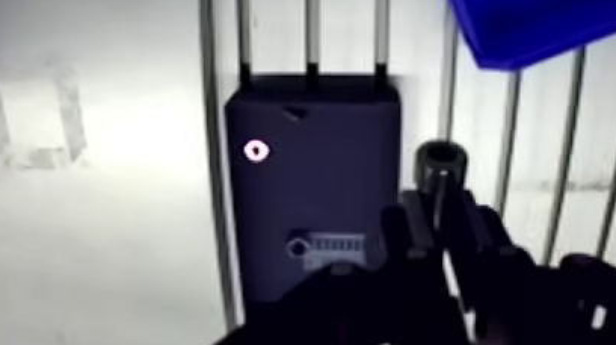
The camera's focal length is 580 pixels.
(1) From this vantage point, how far off is the dark tray near <314, 182>? Tell me briefly.
Solution: 45.0 cm, roughly.
(2) Is pixel <284, 55> more than 20 cm from where the picture was taken?
Solution: yes
(3) Answer this for the image: pixel <480, 85> closer to the camera than pixel <135, 333>?
Solution: yes
